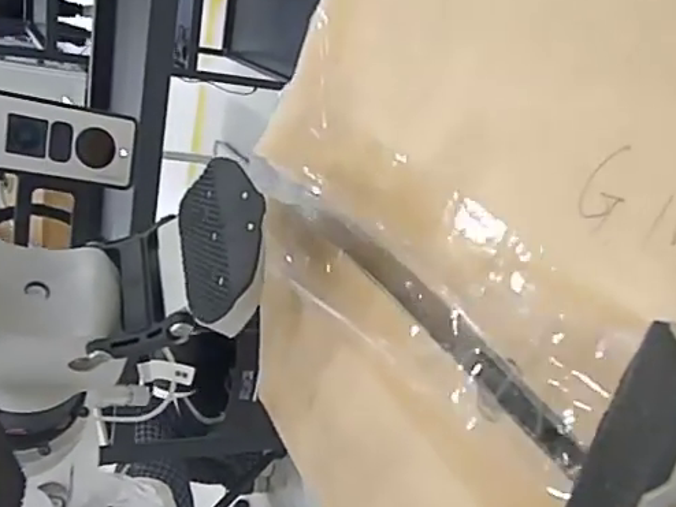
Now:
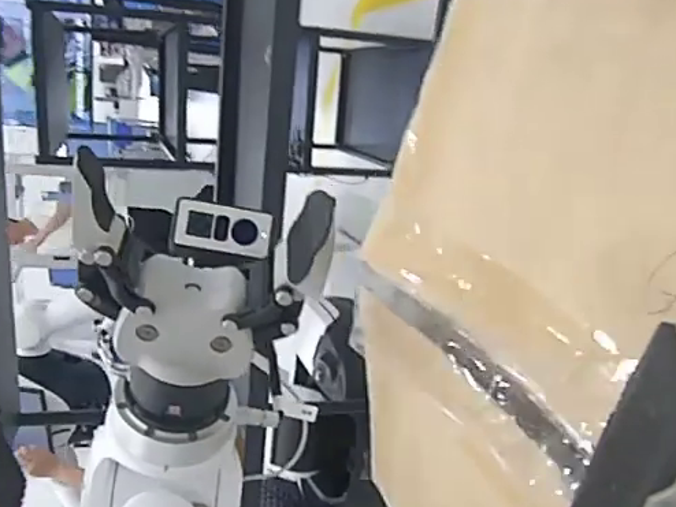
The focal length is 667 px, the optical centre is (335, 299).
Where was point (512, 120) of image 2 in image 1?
[439, 2]
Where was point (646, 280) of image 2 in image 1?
[585, 181]
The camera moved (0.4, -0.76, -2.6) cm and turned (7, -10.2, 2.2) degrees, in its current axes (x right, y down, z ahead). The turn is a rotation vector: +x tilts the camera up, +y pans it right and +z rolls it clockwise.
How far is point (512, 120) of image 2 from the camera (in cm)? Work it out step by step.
In image 1: (439, 2)
Lens distortion: too large to triangulate
Depth by eye ≈ 23.7 cm
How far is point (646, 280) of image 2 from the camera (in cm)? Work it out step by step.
In image 1: (585, 181)
Lens distortion: small
Corrected for the turn = (585, 181) rotated by (-7, 10.2, -2.2) degrees = (723, 245)
Parallax in x = 723 − 646 = 77 px
Pixels from centre = 723 − 335 = 388 px
Depth = (focal length × move right − pixels from centre × move ahead) / parallax = (667 × 0.4 − 388 × (-2.6)) / 77 = (266.8 − (-1008.8)) / 77 = 1275.6 / 77 = 16.6 cm
